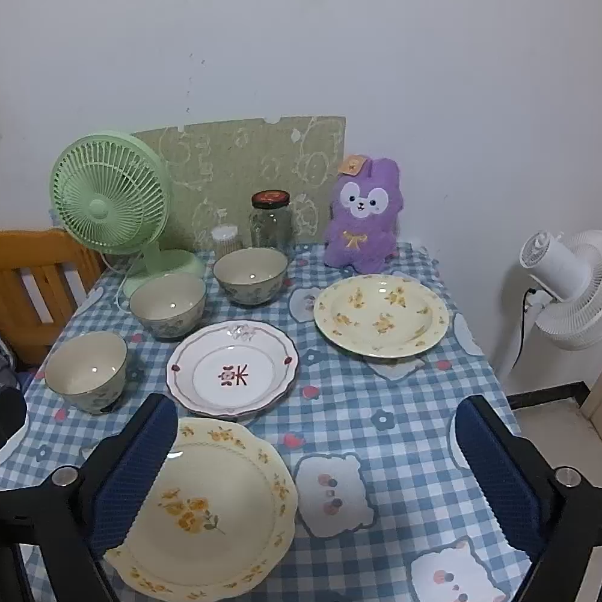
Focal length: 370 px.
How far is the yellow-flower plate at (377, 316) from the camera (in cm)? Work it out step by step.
Real span ≈ 20.8 cm
Opposite edges: (313, 313), (449, 319)
Span in the image = √((449 - 313)² + (319 - 313)²) = 136 px
Depth = focal length × real span / span in the image = 370 × 20.8 / 136 = 56.6 cm
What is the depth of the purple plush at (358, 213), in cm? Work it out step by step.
Real span ≈ 12.2 cm
Opposite edges: (332, 209), (396, 219)
Span in the image = √((396 - 332)² + (219 - 209)²) = 65 px
Depth = focal length × real span / span in the image = 370 × 12.2 / 65 = 69.4 cm
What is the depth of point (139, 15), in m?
0.492
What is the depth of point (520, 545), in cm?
6.3
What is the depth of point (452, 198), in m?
0.763
